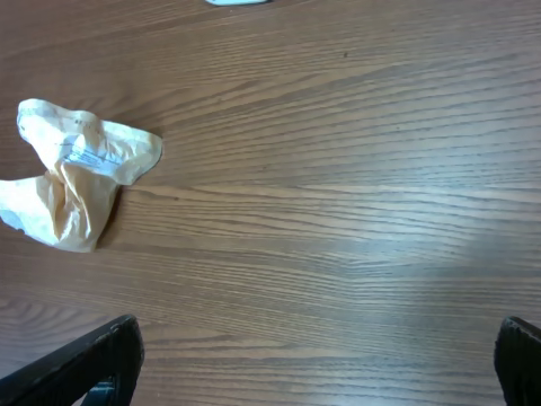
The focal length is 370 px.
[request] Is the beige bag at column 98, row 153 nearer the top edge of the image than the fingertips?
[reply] yes
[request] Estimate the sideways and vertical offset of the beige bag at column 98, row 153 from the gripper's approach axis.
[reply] left 25.7 centimeters; down 5.4 centimeters
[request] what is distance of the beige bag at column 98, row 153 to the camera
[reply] 42.3 centimeters
